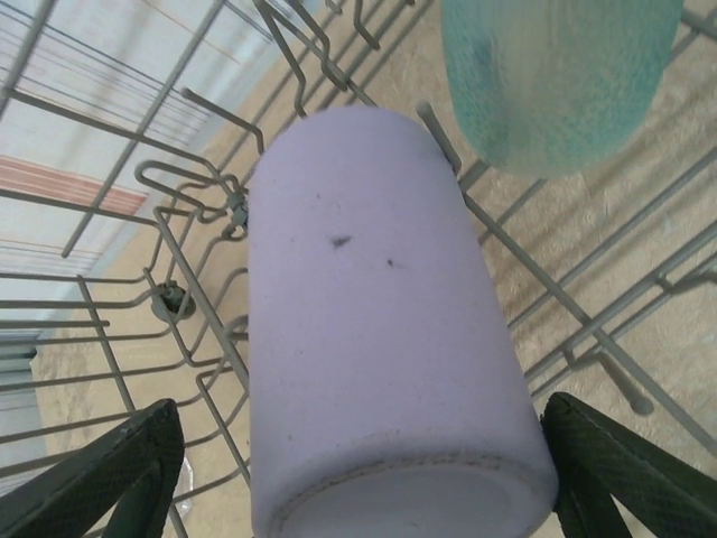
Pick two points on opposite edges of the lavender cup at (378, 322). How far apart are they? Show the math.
True span ≈ 6.0 cm
Opposite edges: (249, 324), (504, 321)
Span in the image = √((504 − 249)² + (324 − 321)²) = 255 px
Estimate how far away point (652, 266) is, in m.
0.198
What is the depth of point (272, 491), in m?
0.076
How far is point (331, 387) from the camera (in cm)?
8.0
